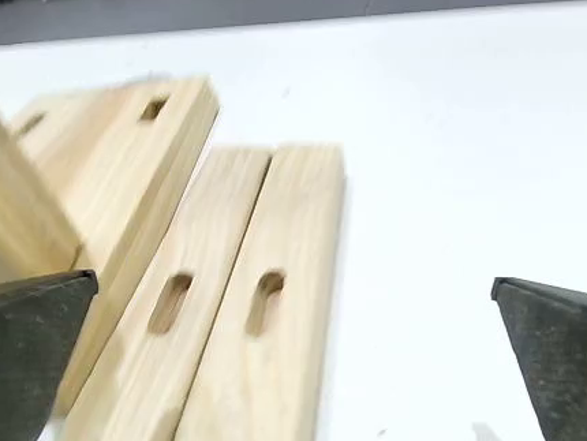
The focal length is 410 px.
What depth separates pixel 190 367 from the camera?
0.131 metres

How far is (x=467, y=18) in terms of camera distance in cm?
36.7

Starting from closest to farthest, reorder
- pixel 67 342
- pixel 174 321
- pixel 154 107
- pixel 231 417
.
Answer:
1. pixel 67 342
2. pixel 231 417
3. pixel 174 321
4. pixel 154 107

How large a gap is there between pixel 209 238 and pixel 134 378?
0.216ft

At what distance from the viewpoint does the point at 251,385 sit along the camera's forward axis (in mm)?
123

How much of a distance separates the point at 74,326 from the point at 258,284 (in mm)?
75

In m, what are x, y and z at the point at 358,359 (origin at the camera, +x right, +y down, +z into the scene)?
(0.023, 0.050, 0.143)

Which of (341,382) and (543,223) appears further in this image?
(543,223)

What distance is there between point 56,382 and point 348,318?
0.335ft

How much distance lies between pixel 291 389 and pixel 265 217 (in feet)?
0.262

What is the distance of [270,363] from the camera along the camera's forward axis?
0.129 metres

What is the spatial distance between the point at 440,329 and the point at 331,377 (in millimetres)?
44

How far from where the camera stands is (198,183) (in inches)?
8.27

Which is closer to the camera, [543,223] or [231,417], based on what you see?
[231,417]

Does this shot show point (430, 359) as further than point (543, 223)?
No

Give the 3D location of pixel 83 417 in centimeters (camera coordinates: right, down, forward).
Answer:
(-6.5, 6.1, 12.4)

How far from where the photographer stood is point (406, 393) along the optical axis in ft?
0.428

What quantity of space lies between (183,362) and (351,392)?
57 mm

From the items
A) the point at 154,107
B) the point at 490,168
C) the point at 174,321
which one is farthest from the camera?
the point at 154,107

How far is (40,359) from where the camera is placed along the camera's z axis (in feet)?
0.253

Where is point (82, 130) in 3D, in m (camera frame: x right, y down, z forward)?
(-0.128, -0.054, 0.259)

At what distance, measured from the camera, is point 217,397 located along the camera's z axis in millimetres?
122

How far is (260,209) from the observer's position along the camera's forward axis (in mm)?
186
